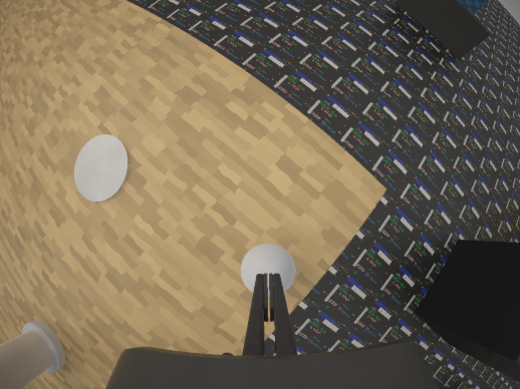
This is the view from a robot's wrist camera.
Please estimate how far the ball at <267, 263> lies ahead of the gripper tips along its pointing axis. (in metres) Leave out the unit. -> 0.06
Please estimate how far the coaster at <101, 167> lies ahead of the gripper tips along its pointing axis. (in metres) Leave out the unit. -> 0.14
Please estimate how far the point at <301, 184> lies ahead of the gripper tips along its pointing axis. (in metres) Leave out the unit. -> 0.14
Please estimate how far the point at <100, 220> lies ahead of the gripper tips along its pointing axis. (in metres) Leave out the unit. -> 0.11
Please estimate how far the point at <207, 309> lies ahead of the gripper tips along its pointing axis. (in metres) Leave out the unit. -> 0.07
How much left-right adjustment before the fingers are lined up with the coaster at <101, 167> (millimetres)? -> 212 left
